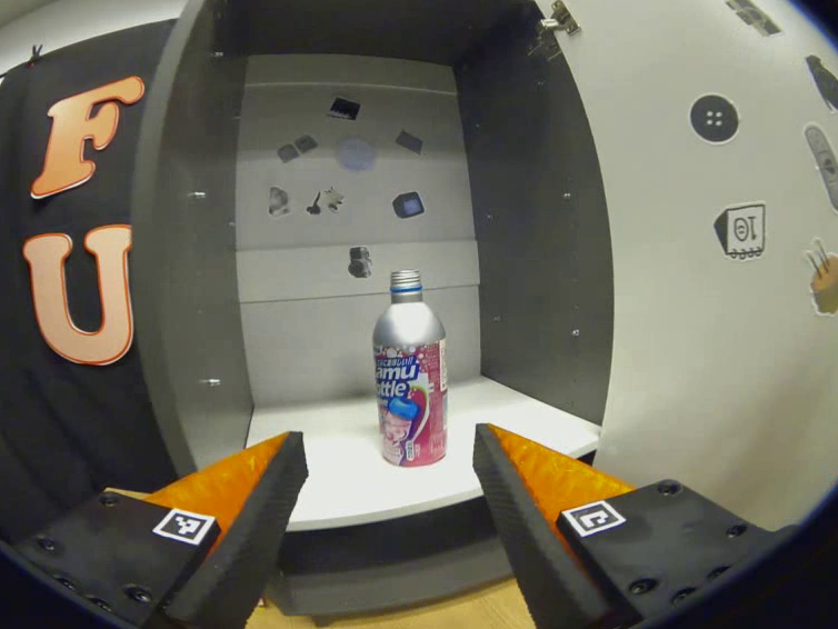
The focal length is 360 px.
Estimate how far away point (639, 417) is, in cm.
23.9
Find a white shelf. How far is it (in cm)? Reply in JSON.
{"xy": [338, 480], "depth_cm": 26.6}
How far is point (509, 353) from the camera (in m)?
0.477
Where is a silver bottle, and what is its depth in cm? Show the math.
Position in the image: (408, 376)
Opposite edges: (375, 371), (445, 366)
Apparent span = √((445 − 375)² + (371 − 366)²) = 70 px
Actual span ≈ 5.8 cm
Depth = focal length × actual span ÷ apparent span = 360 × 5.8 ÷ 70 = 29.8 cm
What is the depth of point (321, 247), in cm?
49.2
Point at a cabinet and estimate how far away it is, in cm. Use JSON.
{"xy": [206, 201], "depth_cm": 28.9}
